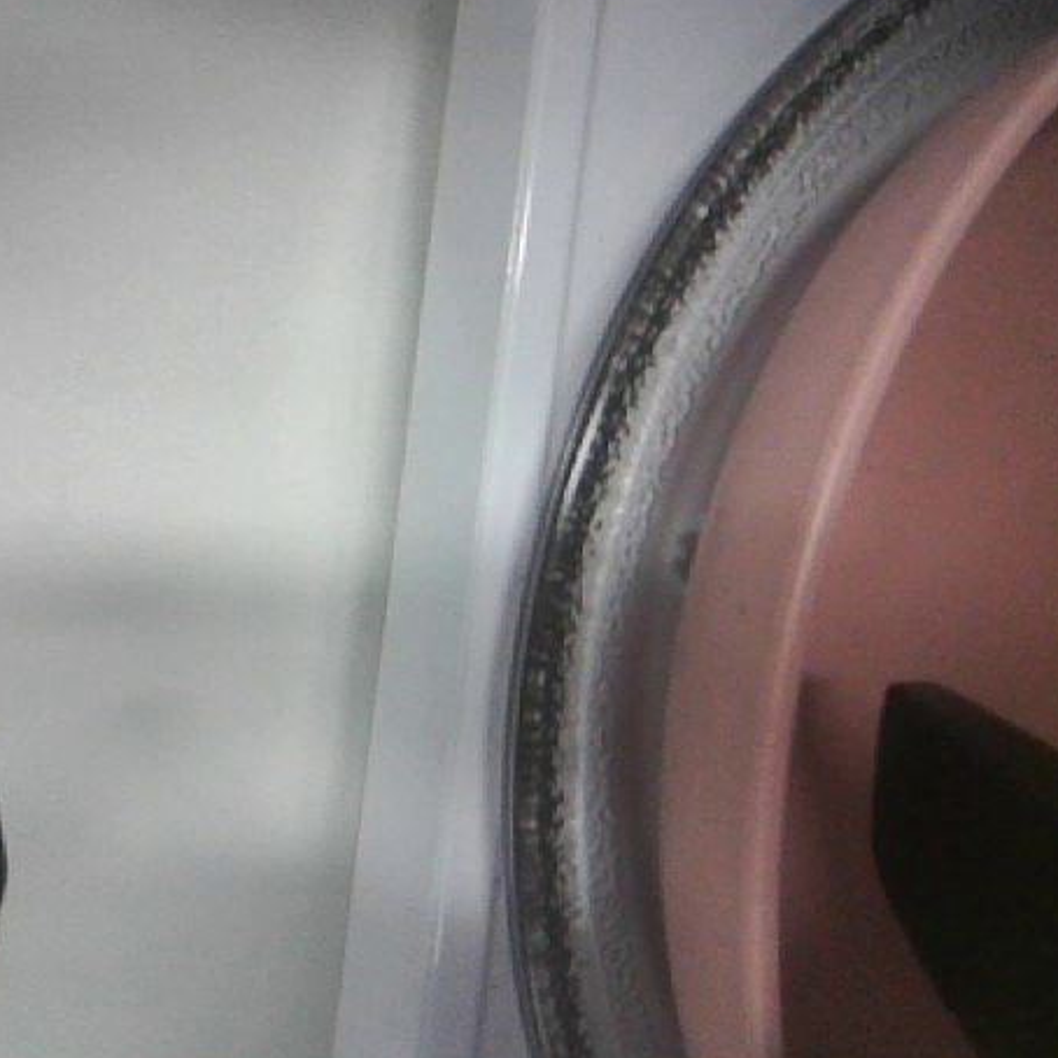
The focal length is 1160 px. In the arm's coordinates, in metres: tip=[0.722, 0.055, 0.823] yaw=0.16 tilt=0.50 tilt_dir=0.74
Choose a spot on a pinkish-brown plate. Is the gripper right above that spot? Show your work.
Pinkish-brown plate: at (979, 429)
Going straight down, the gripper lands at: (237, 650)
Gap right in the image: about 0.080 m
Gap up in the image: about 0.035 m
Image right, in the arm's axes = (cos(yaw), sin(yaw)) = (cos(0.16), sin(0.16)) = (0.987, 0.159)
Image up, in the arm's axes = (-sin(yaw), cos(yaw)) = (-0.159, 0.987)
Move = gap right * image right + gap up * image up = 0.080 * (0.987, 0.159) + 0.035 * (-0.159, 0.987) = (0.073, 0.047) m
New position = tip + move = (0.722, 0.055) + (0.073, 0.047) = (0.795, 0.102) m
Length of the move = sqrt(0.073^2 + 0.047^2) = 0.087 m
Lined up (within 0.02 m)? 0.087 >= 0.02, so no
